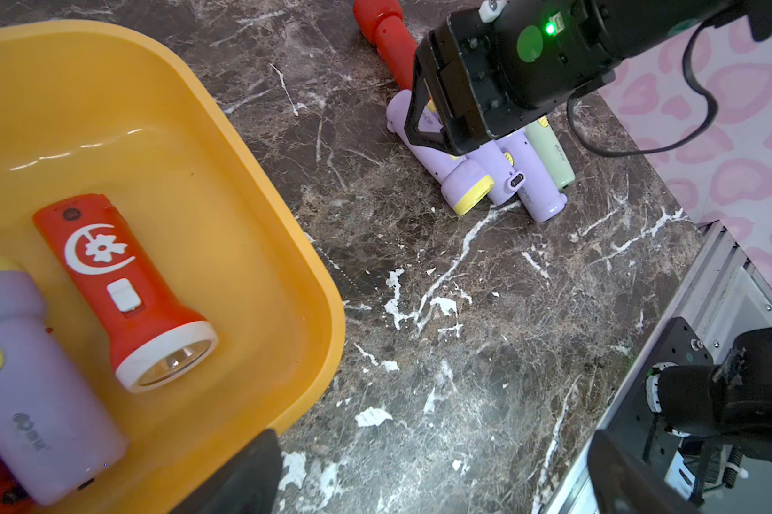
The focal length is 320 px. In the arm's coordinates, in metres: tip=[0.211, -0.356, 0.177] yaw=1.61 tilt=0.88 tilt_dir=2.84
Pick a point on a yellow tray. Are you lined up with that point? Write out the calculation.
Yellow tray: at (109, 121)
Going straight down, the gripper lands at: (354, 410)
Gap right in the picture ≈ -0.183 m
Gap up in the picture ≈ 0.179 m
Picture right, in the arm's axes = (cos(yaw), sin(yaw)) = (cos(1.61), sin(1.61)) = (-0.039, 0.999)
Picture up, in the arm's axes = (-sin(yaw), cos(yaw)) = (-0.999, -0.039)
Move = gap right × picture right + gap up × picture up = -0.183 × (-0.039, 0.999) + 0.179 × (-0.999, -0.039) = (-0.172, -0.190) m
Target = tip + move = (0.211, -0.356) + (-0.172, -0.190) = (0.039, -0.546) m
Length of the move = √((-0.172)² + (-0.190)²) = 0.256 m
Lined up (within 0.02 m)? 0.256 ≥ 0.02, so no
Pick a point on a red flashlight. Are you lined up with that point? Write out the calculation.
Red flashlight: at (162, 336)
Going straight down, the gripper lands at: (354, 410)
Gap right in the picture ≈ -0.113 m
Gap up in the picture ≈ 0.040 m
Picture right, in the arm's axes = (cos(yaw), sin(yaw)) = (cos(1.61), sin(1.61)) = (-0.039, 0.999)
Picture up, in the arm's axes = (-sin(yaw), cos(yaw)) = (-0.999, -0.039)
Move = gap right × picture right + gap up × picture up = -0.113 × (-0.039, 0.999) + 0.040 × (-0.999, -0.039) = (-0.036, -0.114) m
Target = tip + move = (0.211, -0.356) + (-0.036, -0.114) = (0.175, -0.470) m
Length of the move = √((-0.036)² + (-0.114)²) = 0.120 m
Lined up (within 0.02 m)? 0.120 ≥ 0.02, so no
